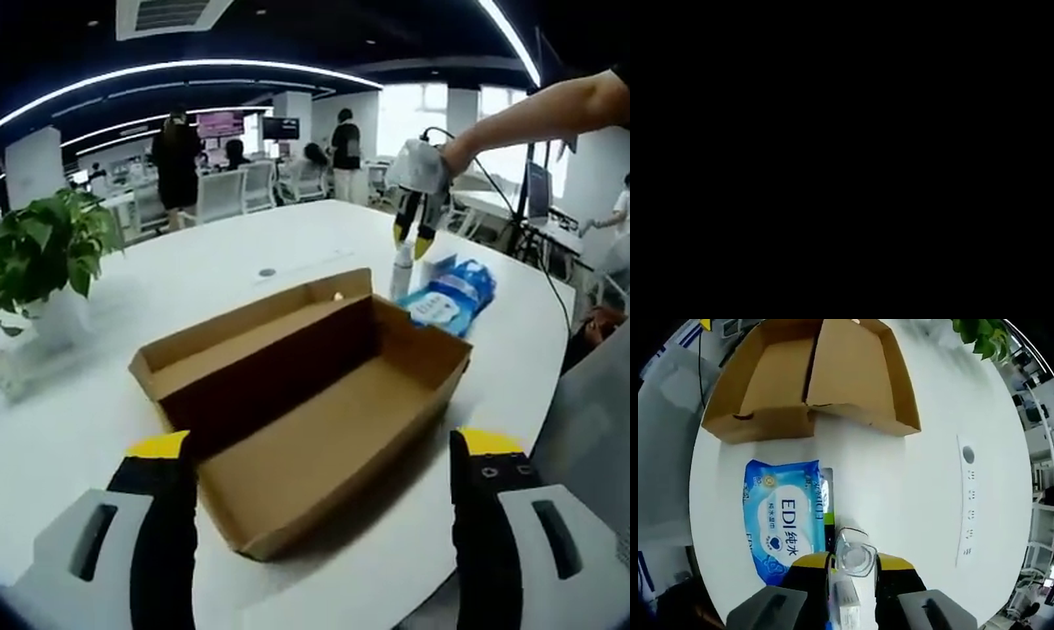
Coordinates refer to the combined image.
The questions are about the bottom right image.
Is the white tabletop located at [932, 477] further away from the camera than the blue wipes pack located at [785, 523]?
Yep
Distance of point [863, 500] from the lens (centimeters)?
22.1 cm
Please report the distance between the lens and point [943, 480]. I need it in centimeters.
23.8 cm
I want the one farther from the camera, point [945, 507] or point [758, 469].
Point [945, 507]
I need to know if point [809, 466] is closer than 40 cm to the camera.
Yep
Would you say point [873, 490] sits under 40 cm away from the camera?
Yep
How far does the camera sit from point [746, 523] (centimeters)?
17.5 cm
